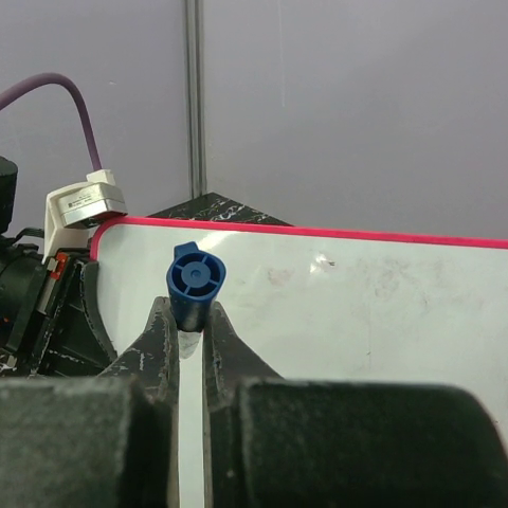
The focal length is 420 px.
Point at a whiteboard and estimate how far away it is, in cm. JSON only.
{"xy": [354, 306], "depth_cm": 29.1}
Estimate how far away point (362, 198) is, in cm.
71.4
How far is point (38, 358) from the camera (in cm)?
31.6
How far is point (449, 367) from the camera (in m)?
0.28
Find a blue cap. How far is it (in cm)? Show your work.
Pixel: (196, 275)
Edge pixels: (167, 280), (216, 294)
Apparent span = sqrt((216 - 167)^2 + (294 - 280)^2) = 51 px
Physical span: about 1.2 cm
Distance = focal length * physical span / apparent span = 420 * 1.2 / 51 = 9.9 cm
